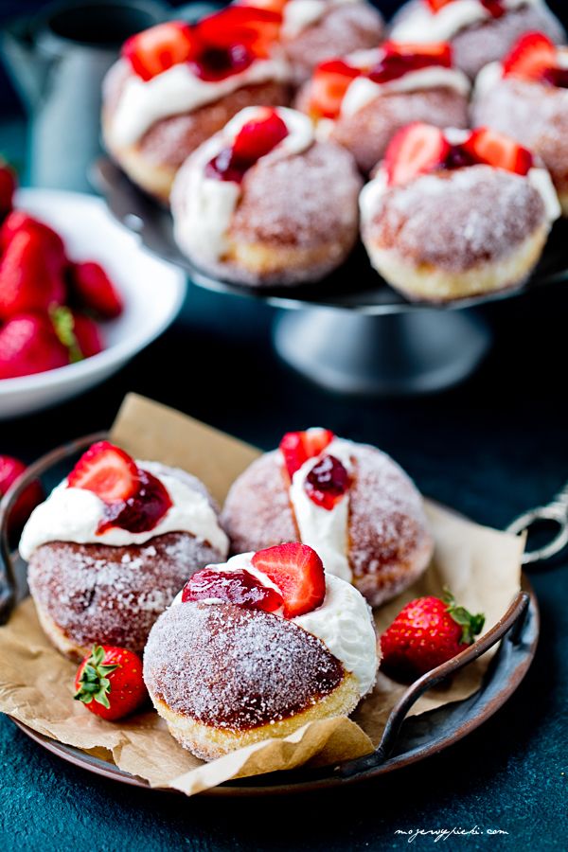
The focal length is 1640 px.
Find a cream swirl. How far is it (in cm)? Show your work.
Pixel: (90, 514)
Opposite edges: (24, 527), (215, 512)
Size in pixels = √((215 − 24)² + (527 − 512)²) = 192 px
Actual size ≈ 7.2 cm
Distance from the camera = focal length × actual size / size in pixels = 1640 × 7.2 / 192 = 61.5 cm
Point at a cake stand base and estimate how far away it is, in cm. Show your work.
Pixel: (381, 349)
Opposite edges: (275, 347), (488, 349)
Size in pixels = √((488 − 275)² + (349 − 347)²) = 213 px
Actual size ≈ 10.7 cm
Distance from the camera = focal length × actual size / size in pixels = 1640 × 10.7 / 213 = 82.4 cm
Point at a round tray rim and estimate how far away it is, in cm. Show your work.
Pixel: (309, 782)
Opposite edges: (28, 736), (517, 687)
Size in pixels = √((517 − 28)² + (736 − 687)²) = 491 px
Actual size ≈ 16.7 cm
Distance from the camera = focal length × actual size / size in pixels = 1640 × 16.7 / 491 = 55.8 cm
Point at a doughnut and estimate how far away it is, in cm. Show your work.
Pixel: (259, 650)
Opposite edges: (151, 698), (367, 605)
Size in pixels = √((367 − 151)² + (698 − 605)²) = 235 px
Actual size ≈ 7.9 cm
Distance from the camera = focal length × actual size / size in pixels = 1640 × 7.9 / 235 = 55.1 cm
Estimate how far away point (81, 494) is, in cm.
61.2
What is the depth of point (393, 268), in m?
0.707
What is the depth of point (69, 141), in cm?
96.5
